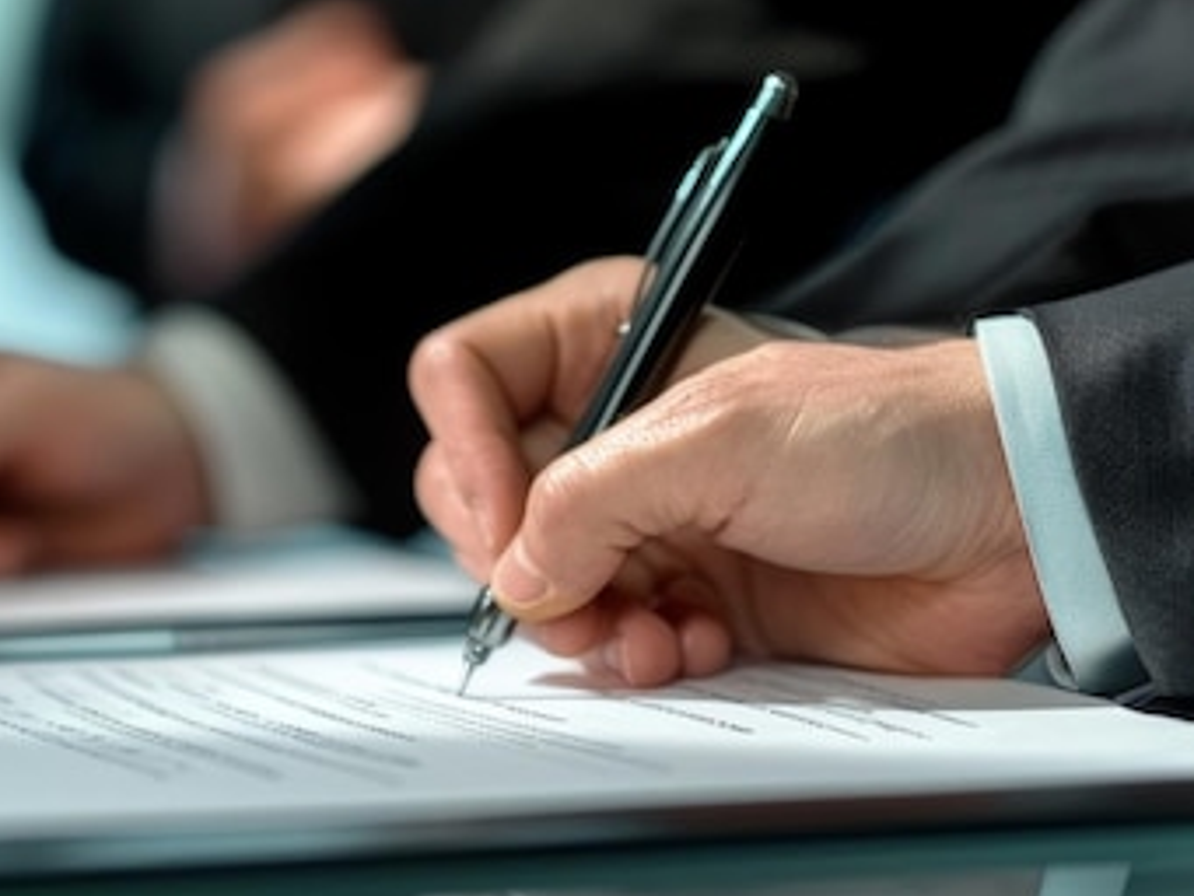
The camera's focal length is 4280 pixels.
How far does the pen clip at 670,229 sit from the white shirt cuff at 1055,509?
12.1 cm
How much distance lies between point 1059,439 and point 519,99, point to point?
44.3 cm
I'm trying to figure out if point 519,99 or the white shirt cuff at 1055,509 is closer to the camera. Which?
The white shirt cuff at 1055,509
